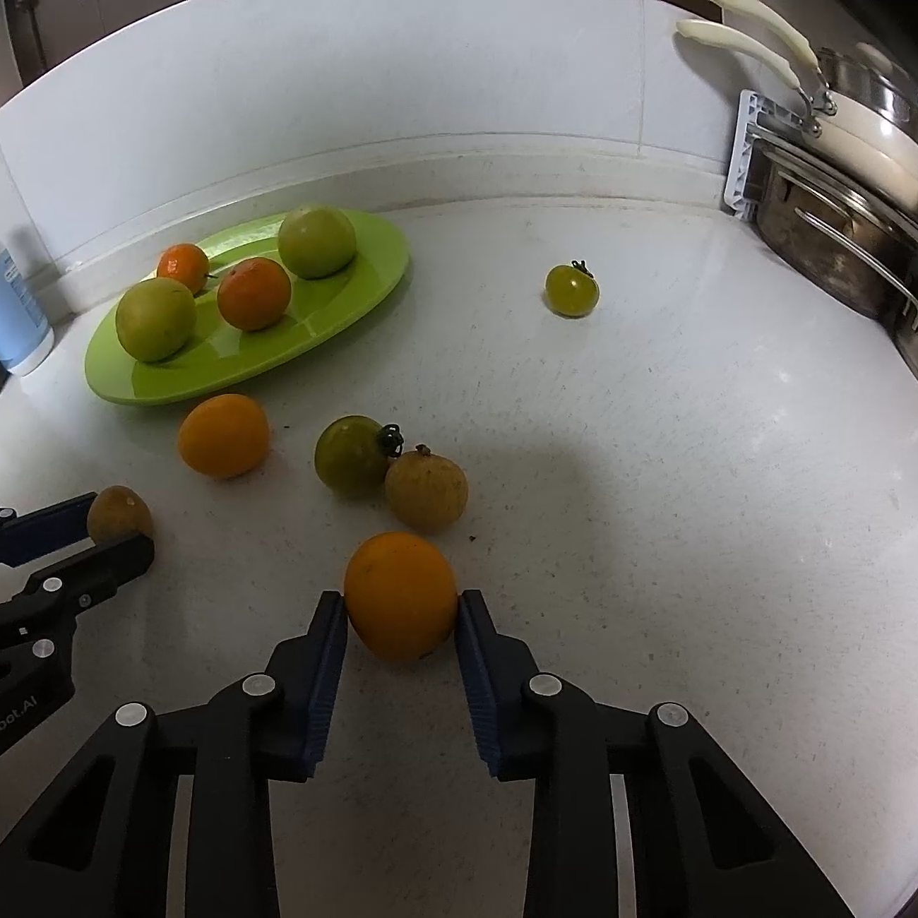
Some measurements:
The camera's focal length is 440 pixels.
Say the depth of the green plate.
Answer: 20cm
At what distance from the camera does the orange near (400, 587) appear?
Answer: 11cm
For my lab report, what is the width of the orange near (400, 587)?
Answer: 3cm
